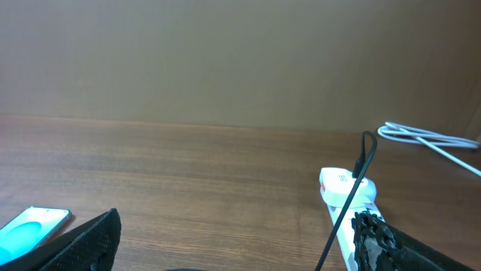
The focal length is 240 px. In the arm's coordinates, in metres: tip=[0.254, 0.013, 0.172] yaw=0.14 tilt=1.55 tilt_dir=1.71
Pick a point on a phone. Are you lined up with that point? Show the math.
Phone: at (39, 221)
Spot straight below the gripper: below the image
Offset right in the image ≈ -0.262 m
Offset up in the image ≈ 0.169 m
Image right, in the arm's axes = (cos(yaw), sin(yaw)) = (cos(0.14), sin(0.14)) = (0.990, 0.140)
Image up, in the arm's axes = (-sin(yaw), cos(yaw)) = (-0.140, 0.990)
Move = offset right * image right + offset up * image up = -0.262 * (0.990, 0.140) + 0.169 * (-0.140, 0.990) = (-0.283, 0.131) m
Target = tip + move = (0.254, 0.013) + (-0.283, 0.131) = (-0.029, 0.144) m
Length of the move = sqrt((-0.283)^2 + 0.131^2) = 0.312 m
Lined up (within 0.02 m)? 0.312 >= 0.02, so no
